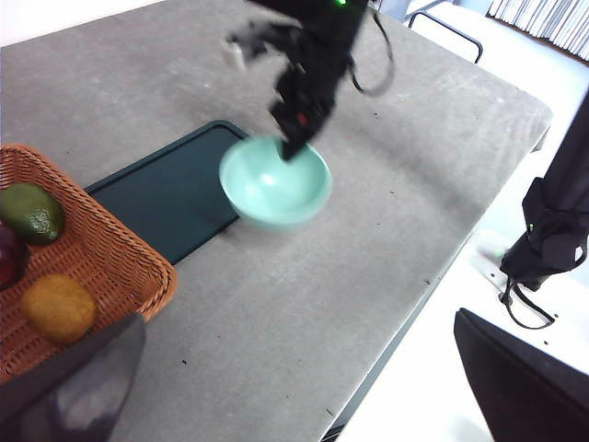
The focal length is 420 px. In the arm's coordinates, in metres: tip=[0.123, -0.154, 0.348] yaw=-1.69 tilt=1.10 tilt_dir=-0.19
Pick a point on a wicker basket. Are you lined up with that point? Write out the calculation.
Wicker basket: at (120, 267)
Going straight down, the gripper lands: below the picture
Offset right in the picture: about -0.163 m
Offset up in the picture: about 0.211 m
Picture right, in the arm's axes = (cos(yaw), sin(yaw)) = (cos(-1.69), sin(-1.69)) = (-0.119, -0.993)
Picture up, in the arm's axes = (-sin(yaw), cos(yaw)) = (0.993, -0.119)
Move = offset right * picture right + offset up * picture up = -0.163 * (-0.119, -0.993) + 0.211 * (0.993, -0.119) = (0.229, 0.137) m
Target = tip + move = (0.123, -0.154) + (0.229, 0.137) = (0.352, -0.017) m
Length of the move = sqrt(0.229^2 + 0.137^2) = 0.267 m
Lined up (within 0.02 m)? 0.267 >= 0.02, so no
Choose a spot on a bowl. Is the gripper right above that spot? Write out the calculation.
Bowl: at (275, 180)
Going straight down, the gripper lands: below the picture
Offset right in the picture: about 0.000 m
Offset up in the picture: about 0.340 m
Picture right, in the arm's axes = (cos(yaw), sin(yaw)) = (cos(-1.69), sin(-1.69)) = (-0.119, -0.993)
Picture up, in the arm's axes = (-sin(yaw), cos(yaw)) = (0.993, -0.119)
Move = offset right * picture right + offset up * picture up = 0.000 * (-0.119, -0.993) + 0.340 * (0.993, -0.119) = (0.338, -0.040) m
Target = tip + move = (0.123, -0.154) + (0.338, -0.040) = (0.461, -0.194) m
Length of the move = sqrt(0.338^2 + (-0.040)^2) = 0.340 m
Lined up (within 0.02 m)? 0.340 >= 0.02, so no
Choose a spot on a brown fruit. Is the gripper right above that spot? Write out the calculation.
Brown fruit: at (58, 308)
Going straight down, the gripper lands: below the picture
Offset right in the picture: about -0.197 m
Offset up in the picture: about 0.145 m
Picture right, in the arm's axes = (cos(yaw), sin(yaw)) = (cos(-1.69), sin(-1.69)) = (-0.119, -0.993)
Picture up, in the arm's axes = (-sin(yaw), cos(yaw)) = (0.993, -0.119)
Move = offset right * picture right + offset up * picture up = -0.197 * (-0.119, -0.993) + 0.145 * (0.993, -0.119) = (0.167, 0.178) m
Target = tip + move = (0.123, -0.154) + (0.167, 0.178) = (0.290, 0.024) m
Length of the move = sqrt(0.167^2 + 0.178^2) = 0.244 m
Lined up (within 0.02 m)? 0.244 >= 0.02, so no
